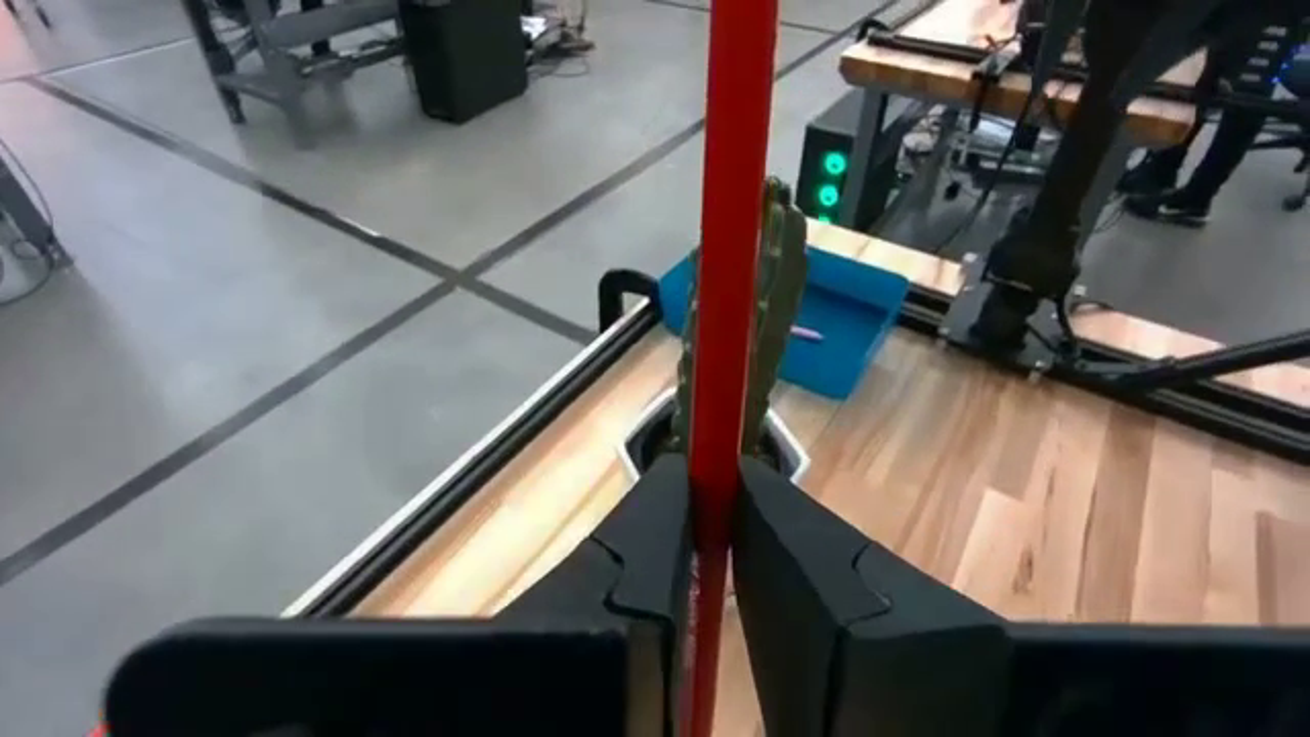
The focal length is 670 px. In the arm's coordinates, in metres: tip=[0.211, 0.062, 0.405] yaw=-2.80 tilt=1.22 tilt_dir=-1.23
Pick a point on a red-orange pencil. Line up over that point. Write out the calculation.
Red-orange pencil: at (733, 226)
Spot straight below the gripper: (720, 490)
Offset right in the picture ≈ -0.001 m
Offset up in the picture ≈ 0.003 m
Picture right, in the arm's axes = (cos(yaw), sin(yaw)) = (cos(-2.80), sin(-2.80)) = (-0.942, -0.335)
Picture up, in the arm's axes = (-sin(yaw), cos(yaw)) = (0.335, -0.942)
Move = offset right * picture right + offset up * picture up = -0.001 * (-0.942, -0.335) + 0.003 * (0.335, -0.942) = (0.002, -0.002) m
New position = tip + move = (0.211, 0.062) + (0.002, -0.002) = (0.213, 0.060) m
Length of the move = sqrt(0.002^2 + (-0.002)^2) = 0.003 m
Lined up already (within 0.02 m)? 0.003 < 0.02, so yes
